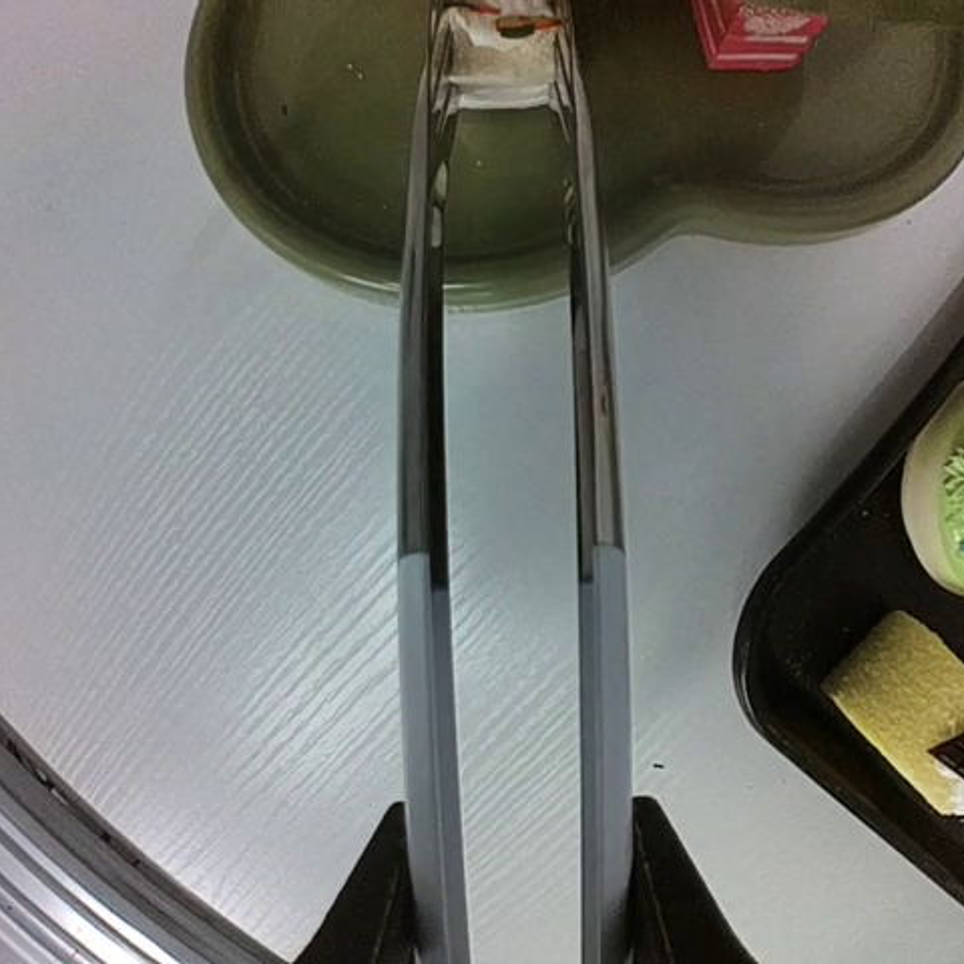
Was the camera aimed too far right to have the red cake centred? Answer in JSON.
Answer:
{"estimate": "no"}
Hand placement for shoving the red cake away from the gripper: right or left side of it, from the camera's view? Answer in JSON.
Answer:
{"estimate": "left"}
